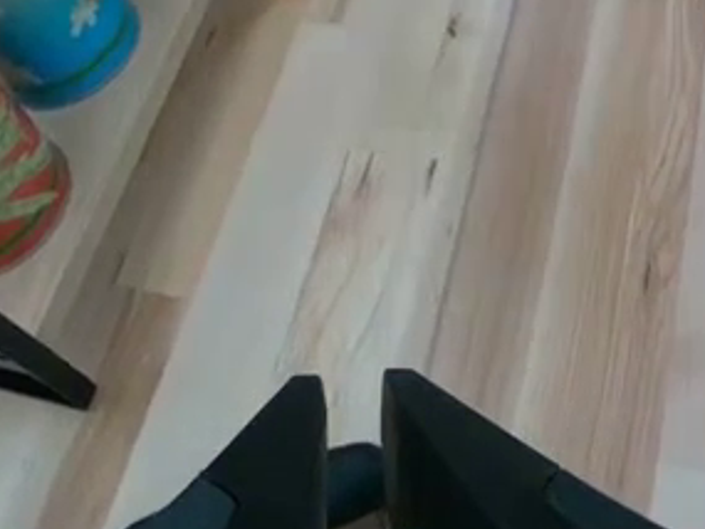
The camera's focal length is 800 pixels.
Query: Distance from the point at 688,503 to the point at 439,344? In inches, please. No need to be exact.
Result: My estimate is 4 inches.
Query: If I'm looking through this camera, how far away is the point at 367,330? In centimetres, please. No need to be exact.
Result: Close to 30 centimetres.
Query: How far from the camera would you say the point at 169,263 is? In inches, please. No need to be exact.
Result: Maybe 13 inches.
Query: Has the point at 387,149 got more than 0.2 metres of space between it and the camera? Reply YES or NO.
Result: YES
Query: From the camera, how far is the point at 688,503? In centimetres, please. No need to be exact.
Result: Depth: 25 centimetres.
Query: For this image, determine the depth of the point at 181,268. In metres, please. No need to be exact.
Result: The camera is 0.33 metres from the point at 181,268.
